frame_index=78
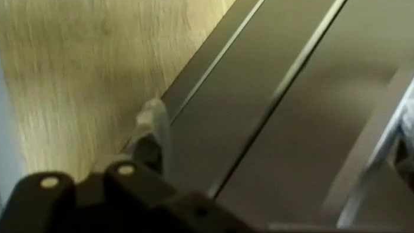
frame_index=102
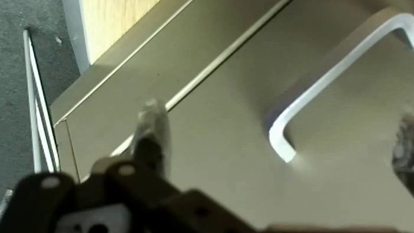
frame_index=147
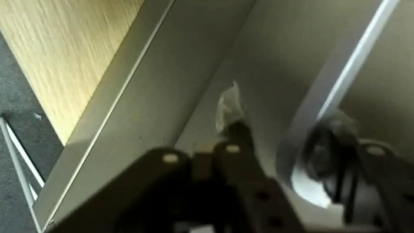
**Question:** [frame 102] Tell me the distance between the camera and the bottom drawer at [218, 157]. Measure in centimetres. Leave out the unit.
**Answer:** 26.0

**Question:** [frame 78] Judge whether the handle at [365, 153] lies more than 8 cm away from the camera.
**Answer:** Yes

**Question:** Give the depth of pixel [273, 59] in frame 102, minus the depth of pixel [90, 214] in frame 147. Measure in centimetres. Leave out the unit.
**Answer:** 18.1

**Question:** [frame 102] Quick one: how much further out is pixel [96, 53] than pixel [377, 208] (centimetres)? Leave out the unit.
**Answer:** 22.8

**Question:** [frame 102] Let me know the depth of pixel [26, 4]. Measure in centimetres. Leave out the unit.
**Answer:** 125.2

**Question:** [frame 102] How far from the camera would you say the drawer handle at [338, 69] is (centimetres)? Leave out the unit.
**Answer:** 22.0

